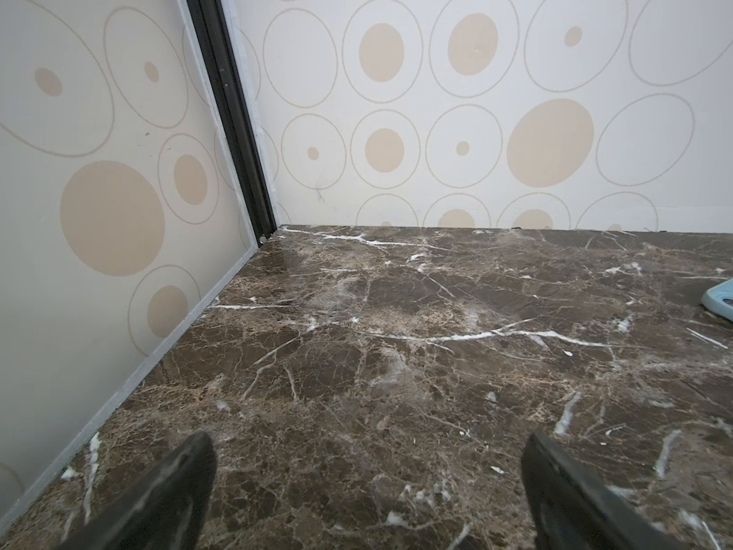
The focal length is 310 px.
Give the depth of the spot at (579, 401) relative to the camera. (in metres) Leave out the unit.
Answer:
0.223
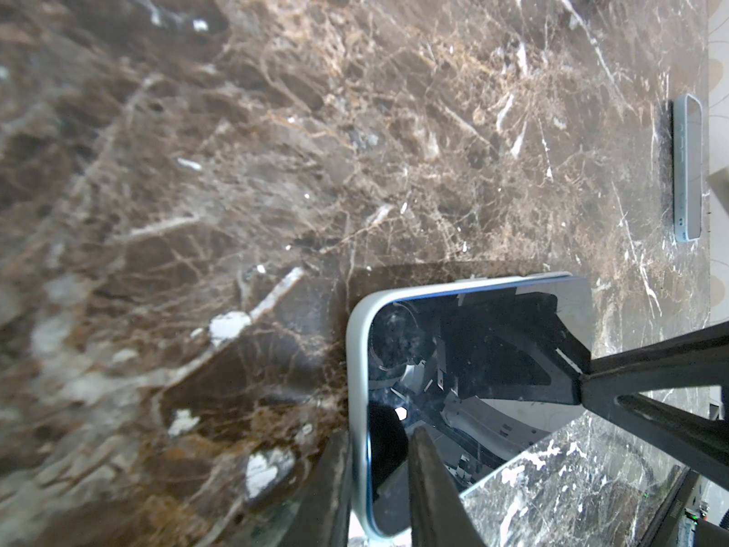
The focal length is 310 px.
Give the depth of the spot at (247, 99) relative to the camera. (in metres) Leave out the unit.
Answer:
0.084
